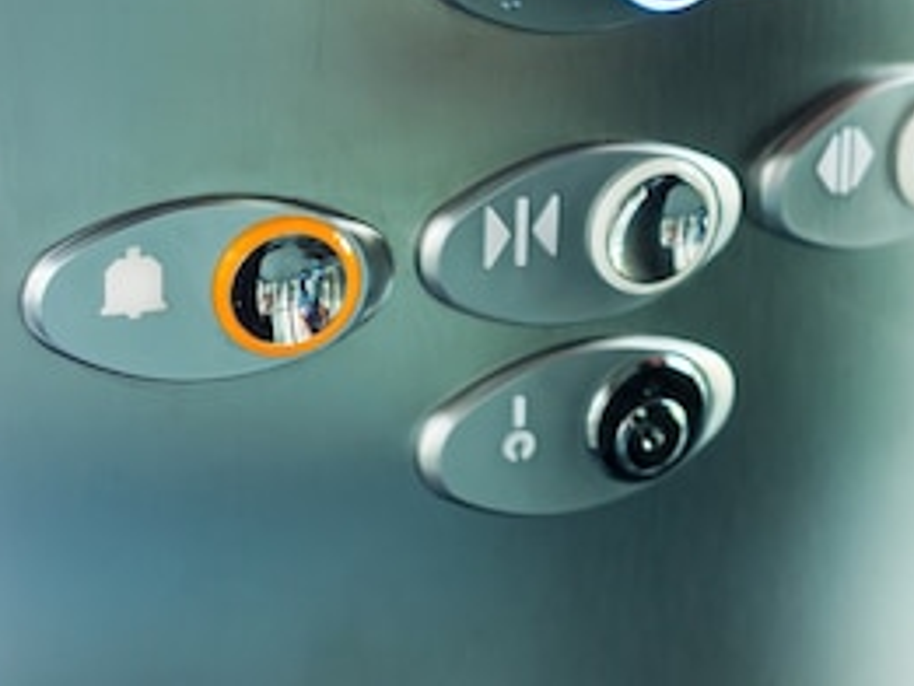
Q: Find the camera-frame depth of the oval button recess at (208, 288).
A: 691 millimetres
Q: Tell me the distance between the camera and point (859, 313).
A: 784 millimetres
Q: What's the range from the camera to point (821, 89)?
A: 763 millimetres
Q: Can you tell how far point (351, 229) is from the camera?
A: 702 millimetres
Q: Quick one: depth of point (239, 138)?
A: 688 millimetres
